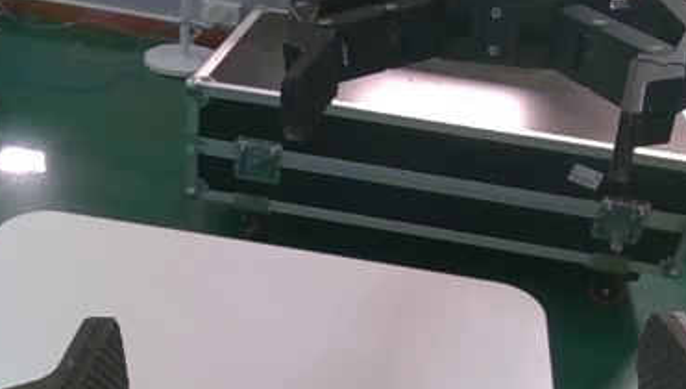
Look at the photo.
camera depth of the spot at (635, 267) (feet): 6.9
the spot at (328, 297) z-depth (feet): 2.7
depth to the spot at (555, 171) (feet): 6.6
the spot at (672, 184) depth estimate (feet): 6.5
the spot at (572, 228) z-depth (feet): 6.8
the spot at (198, 336) depth estimate (feet): 2.4
camera-to-spot at (452, 125) distance (feet): 6.5
